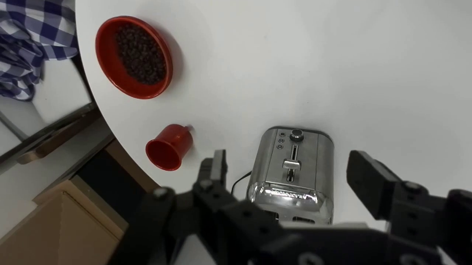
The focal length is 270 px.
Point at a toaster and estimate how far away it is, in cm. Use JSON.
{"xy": [306, 176], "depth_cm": 46.4}
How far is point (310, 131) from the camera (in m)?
0.559
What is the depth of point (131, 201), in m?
1.115
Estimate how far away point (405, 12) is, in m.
0.411
